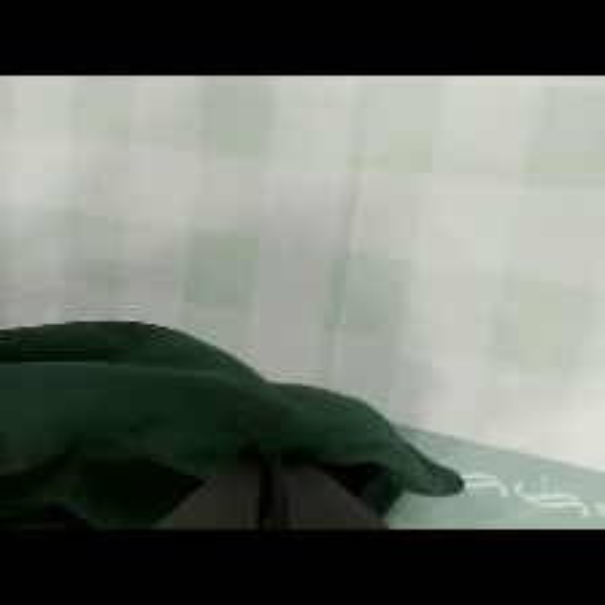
Input: Tell me the distance from the camera to the surface at (x=255, y=217).
Output: The distance between the lens and the surface at (x=255, y=217) is 0.315 m.
Input: Camera-to-surface at (x=74, y=182) range?
Output: The range from the camera to the surface at (x=74, y=182) is 0.350 m.
Input: Which lies at a shorter distance from the camera: the surface at (x=171, y=322) or the surface at (x=519, y=314)?
Output: Between the surface at (x=171, y=322) and the surface at (x=519, y=314), the one that comes first in depth is the surface at (x=519, y=314).
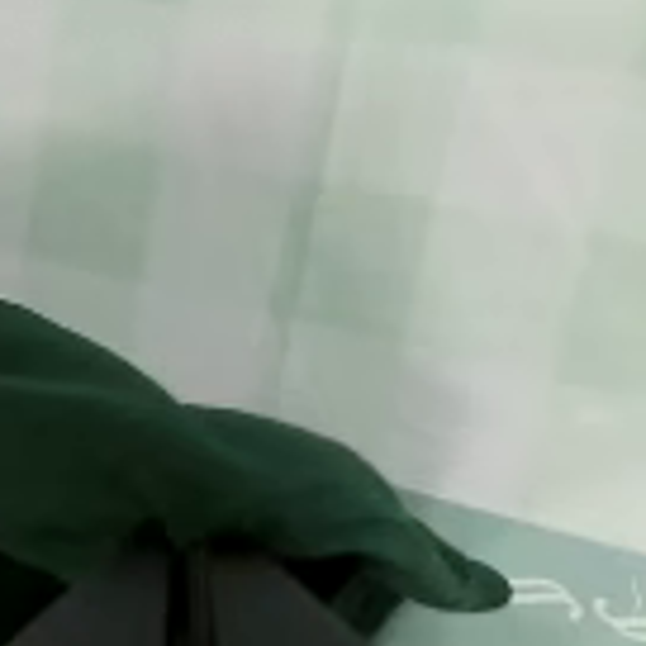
Input: Tell me the distance from the camera to the surface at (x=40, y=7).
Output: The distance between the lens and the surface at (x=40, y=7) is 0.312 m.
Input: Camera-to-surface at (x=548, y=391) range?
Output: The range from the camera to the surface at (x=548, y=391) is 0.299 m.
